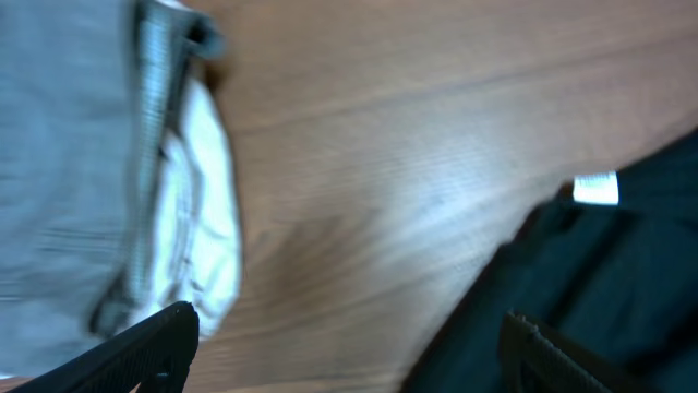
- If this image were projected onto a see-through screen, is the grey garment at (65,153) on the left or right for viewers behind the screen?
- Right
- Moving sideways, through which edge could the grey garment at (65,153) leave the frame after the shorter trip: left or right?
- Left
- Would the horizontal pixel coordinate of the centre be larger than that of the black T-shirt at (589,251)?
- No
